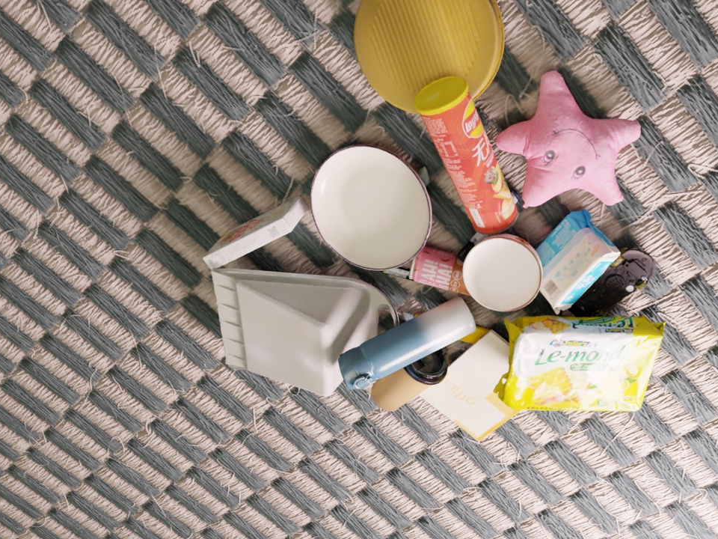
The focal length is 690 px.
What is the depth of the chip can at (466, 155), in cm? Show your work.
Edge pixels: (434, 80), (499, 232)
Physical span across the line of sight ~ 21.9 cm
Span in the image = sqrt((499 - 434)**2 + (232 - 80)**2) = 165 px
Distance = focal length * physical span / span in the image = 690 * 21.9 / 165 = 91.6 cm
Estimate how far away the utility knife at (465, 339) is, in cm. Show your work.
Edge pixels: (401, 315), (489, 331)
Physical span across the line of sight ~ 14.8 cm
Span in the image = sqrt((489 - 401)**2 + (331 - 315)**2) = 89 px
Distance = focal length * physical span / span in the image = 690 * 14.8 / 89 = 114.7 cm
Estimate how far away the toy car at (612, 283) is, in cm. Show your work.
Edge pixels: (647, 253), (586, 317)
Physical span across the line of sight ~ 13.3 cm
Span in the image = sqrt((647 - 586)**2 + (317 - 253)**2) = 88 px
Distance = focal length * physical span / span in the image = 690 * 13.3 / 88 = 104.3 cm
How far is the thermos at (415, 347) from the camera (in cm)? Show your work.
Edge pixels: (342, 377), (471, 312)
Physical span across the line of sight ~ 22.4 cm
Span in the image = sqrt((471 - 342)**2 + (377 - 312)**2) = 144 px
Distance = focal length * physical span / span in the image = 690 * 22.4 / 144 = 107.3 cm
